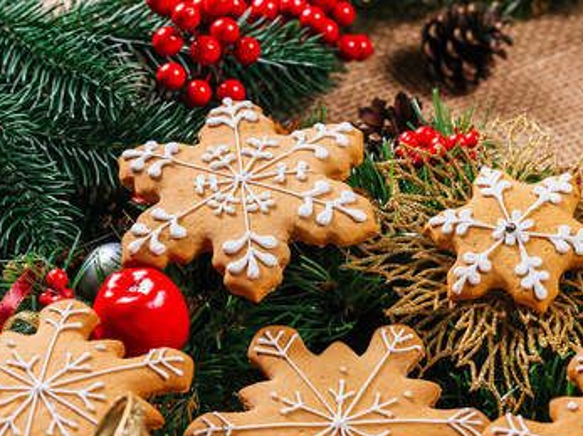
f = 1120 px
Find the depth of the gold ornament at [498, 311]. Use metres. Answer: Approximately 0.367 metres.
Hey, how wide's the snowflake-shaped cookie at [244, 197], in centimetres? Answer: Approximately 8.1 centimetres.
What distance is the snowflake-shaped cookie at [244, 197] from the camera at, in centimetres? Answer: Approximately 37.3 centimetres.
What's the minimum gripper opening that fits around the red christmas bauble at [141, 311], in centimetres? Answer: Approximately 3.2 centimetres.
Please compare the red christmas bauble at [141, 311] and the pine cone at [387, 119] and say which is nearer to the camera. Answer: The red christmas bauble.
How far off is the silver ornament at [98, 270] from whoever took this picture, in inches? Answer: Approximately 15.1 inches.
